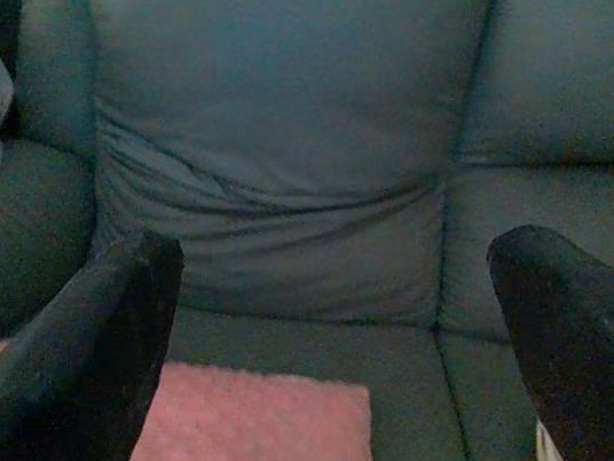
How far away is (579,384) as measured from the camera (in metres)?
0.07

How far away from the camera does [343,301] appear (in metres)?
0.60

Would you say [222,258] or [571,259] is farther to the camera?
[222,258]

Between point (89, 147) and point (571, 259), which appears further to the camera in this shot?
point (89, 147)

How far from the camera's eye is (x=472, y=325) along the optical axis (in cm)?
61.1

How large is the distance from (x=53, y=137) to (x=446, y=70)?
22.28 inches

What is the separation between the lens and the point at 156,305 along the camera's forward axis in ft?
0.28

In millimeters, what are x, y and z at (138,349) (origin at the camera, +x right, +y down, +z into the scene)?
(-28, 20, 77)

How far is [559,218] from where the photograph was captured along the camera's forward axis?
0.59 meters

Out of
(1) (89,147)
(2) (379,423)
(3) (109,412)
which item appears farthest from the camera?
(1) (89,147)

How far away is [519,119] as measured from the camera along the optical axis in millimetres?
575

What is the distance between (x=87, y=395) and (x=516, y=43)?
60.0cm

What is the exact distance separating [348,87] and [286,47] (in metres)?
0.09

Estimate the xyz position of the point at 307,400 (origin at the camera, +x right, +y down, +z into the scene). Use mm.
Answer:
(0, 145, 398)

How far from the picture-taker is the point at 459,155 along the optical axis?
615mm

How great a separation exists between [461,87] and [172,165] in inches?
14.73

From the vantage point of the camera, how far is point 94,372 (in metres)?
0.06

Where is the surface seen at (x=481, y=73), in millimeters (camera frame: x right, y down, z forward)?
(214, -191, 561)

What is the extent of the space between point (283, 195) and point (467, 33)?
0.29 m

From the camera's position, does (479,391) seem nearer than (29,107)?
Yes

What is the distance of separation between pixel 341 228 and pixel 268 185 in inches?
4.29

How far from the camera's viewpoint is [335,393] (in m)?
0.41

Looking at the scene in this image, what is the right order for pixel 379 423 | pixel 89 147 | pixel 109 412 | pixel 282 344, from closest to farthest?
pixel 109 412
pixel 379 423
pixel 282 344
pixel 89 147
